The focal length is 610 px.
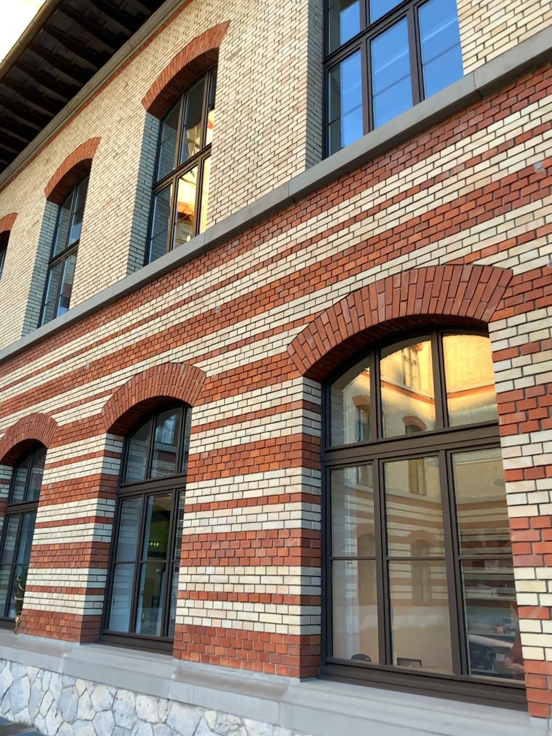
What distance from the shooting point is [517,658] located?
3.46 m

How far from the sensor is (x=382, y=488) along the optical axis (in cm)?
473

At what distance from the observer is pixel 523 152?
168 inches

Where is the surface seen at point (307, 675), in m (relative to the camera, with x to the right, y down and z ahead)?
(0.24, 2.29, 4.43)

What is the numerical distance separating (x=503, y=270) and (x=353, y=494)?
6.73 feet

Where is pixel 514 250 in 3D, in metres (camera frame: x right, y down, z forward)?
(1.61, -0.74, 4.10)

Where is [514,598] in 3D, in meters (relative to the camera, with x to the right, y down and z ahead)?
(1.38, 1.37, 3.52)

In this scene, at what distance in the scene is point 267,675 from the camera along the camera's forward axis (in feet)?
14.9

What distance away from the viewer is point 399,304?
15.5ft

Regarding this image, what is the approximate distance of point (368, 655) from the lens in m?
4.36

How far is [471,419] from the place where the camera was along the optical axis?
4.28m

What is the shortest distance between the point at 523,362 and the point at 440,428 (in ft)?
2.79

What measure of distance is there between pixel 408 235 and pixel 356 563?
2580 mm

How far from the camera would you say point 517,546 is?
3.56m

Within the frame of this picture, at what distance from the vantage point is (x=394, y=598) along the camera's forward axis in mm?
4438
